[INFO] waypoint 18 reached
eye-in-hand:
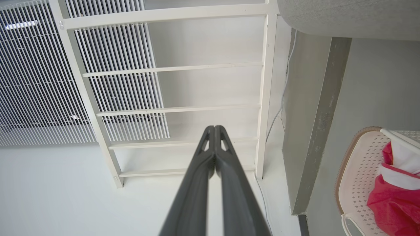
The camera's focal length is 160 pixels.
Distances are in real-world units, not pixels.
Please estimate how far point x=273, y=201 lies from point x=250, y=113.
About 20.0 inches apart.
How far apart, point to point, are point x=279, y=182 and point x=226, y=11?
Looks like 35.6 inches.
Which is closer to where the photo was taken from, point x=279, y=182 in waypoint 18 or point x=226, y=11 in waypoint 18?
Should be point x=226, y=11 in waypoint 18.
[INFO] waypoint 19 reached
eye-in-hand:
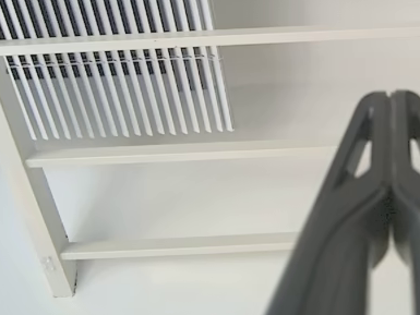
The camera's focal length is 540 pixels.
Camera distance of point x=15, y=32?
The depth is 34.3 inches.
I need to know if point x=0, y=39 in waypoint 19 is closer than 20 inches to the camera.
No
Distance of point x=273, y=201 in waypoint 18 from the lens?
34.9 inches from the camera.
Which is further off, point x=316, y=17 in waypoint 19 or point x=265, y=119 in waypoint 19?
Point x=265, y=119 in waypoint 19.
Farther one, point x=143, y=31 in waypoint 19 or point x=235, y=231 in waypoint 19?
It's point x=235, y=231 in waypoint 19.
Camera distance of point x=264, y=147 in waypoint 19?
It's about 33.5 inches away.
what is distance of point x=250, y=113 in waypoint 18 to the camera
35.5 inches, roughly.
